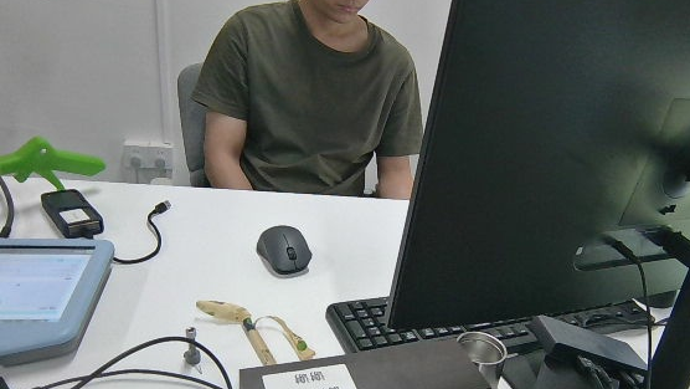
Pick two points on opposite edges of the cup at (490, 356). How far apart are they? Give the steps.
True size ≈ 5.8 cm
Edge pixels: (472, 332), (502, 372)
Size in the image = √((502 − 472)² + (372 − 332)²) = 50 px
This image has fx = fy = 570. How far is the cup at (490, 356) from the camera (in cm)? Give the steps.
Distance from the camera = focal length × true size / size in the image = 570 × 5.8 / 50 = 66.1 cm
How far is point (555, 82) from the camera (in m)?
0.413
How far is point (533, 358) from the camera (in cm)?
70.0
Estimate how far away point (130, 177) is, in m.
2.162
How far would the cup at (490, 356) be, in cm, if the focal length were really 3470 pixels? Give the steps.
Distance from the camera = focal length × true size / size in the image = 3470 × 5.8 / 50 = 402.5 cm
